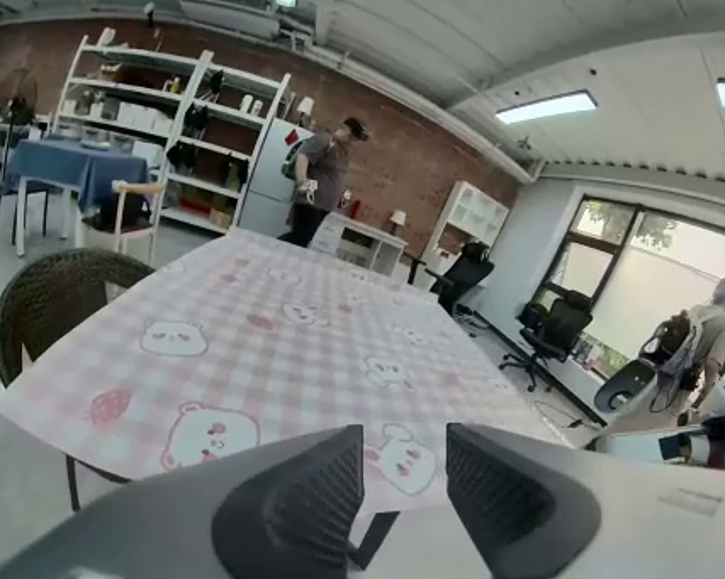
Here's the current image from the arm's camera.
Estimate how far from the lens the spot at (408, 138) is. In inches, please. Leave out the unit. 129.5
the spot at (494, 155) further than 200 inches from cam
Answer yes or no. No
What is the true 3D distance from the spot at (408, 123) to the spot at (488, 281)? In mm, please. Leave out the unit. 2775
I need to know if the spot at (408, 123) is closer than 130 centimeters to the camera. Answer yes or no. No
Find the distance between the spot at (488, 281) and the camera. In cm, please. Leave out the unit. 399.8
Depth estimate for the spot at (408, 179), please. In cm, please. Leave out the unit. 350.8
